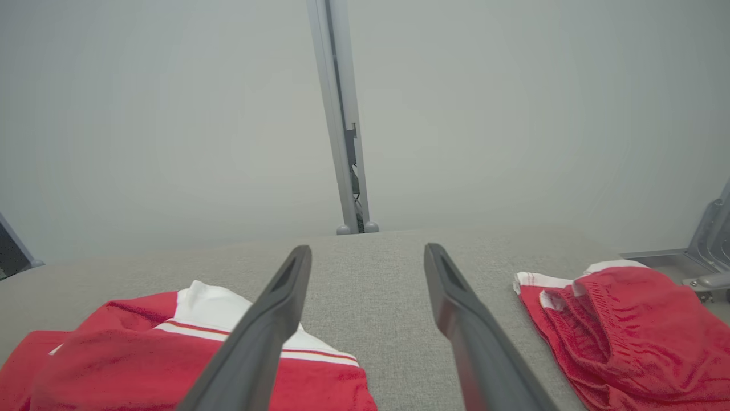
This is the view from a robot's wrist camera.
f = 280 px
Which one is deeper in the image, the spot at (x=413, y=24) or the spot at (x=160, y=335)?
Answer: the spot at (x=413, y=24)
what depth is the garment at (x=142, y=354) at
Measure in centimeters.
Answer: 18.2 centimetres
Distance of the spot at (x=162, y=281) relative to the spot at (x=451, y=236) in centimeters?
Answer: 42.4 centimetres
